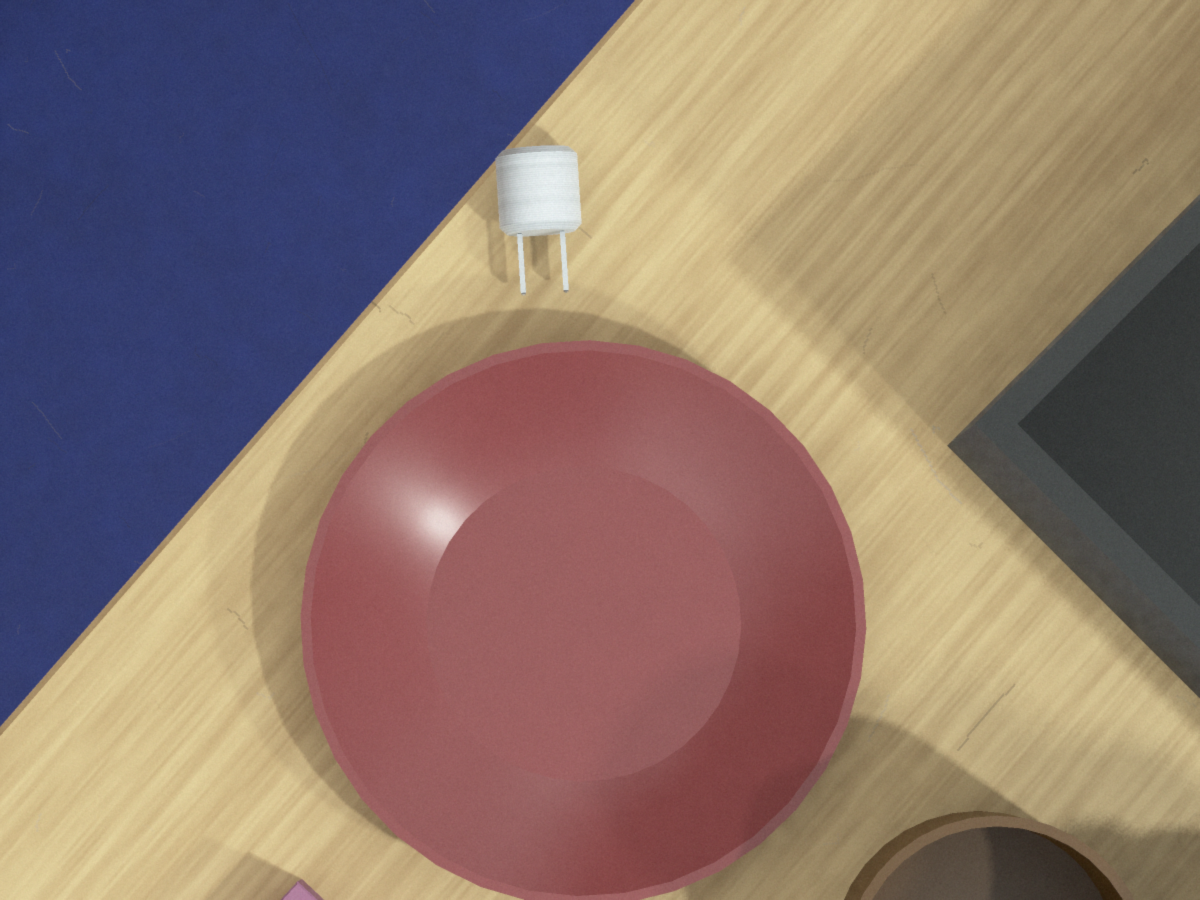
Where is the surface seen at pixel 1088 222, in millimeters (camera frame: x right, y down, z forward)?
(146, -68, 1613)

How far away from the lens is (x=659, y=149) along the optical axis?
1614 millimetres

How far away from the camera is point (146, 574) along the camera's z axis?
1608 millimetres

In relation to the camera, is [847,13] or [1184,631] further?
[847,13]

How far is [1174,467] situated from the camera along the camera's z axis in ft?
5.270

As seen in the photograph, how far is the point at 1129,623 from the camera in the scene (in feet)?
5.232

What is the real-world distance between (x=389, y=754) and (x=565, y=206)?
0.558 ft

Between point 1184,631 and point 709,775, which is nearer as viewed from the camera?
point 1184,631

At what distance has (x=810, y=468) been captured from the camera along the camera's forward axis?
1585 mm

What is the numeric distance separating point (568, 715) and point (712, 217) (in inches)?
6.11

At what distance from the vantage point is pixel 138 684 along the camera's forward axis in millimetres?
1606

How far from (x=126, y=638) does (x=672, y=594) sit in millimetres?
164

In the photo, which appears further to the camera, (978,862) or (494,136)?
(494,136)

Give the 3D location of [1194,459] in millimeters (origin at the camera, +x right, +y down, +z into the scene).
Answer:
(177, 3, 1607)

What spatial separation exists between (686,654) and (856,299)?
118mm

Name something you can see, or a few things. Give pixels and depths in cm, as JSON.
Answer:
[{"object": "plug", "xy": [538, 196], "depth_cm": 158.8}]

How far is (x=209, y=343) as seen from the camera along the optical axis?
8.106ft

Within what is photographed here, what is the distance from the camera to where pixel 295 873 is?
1604 mm
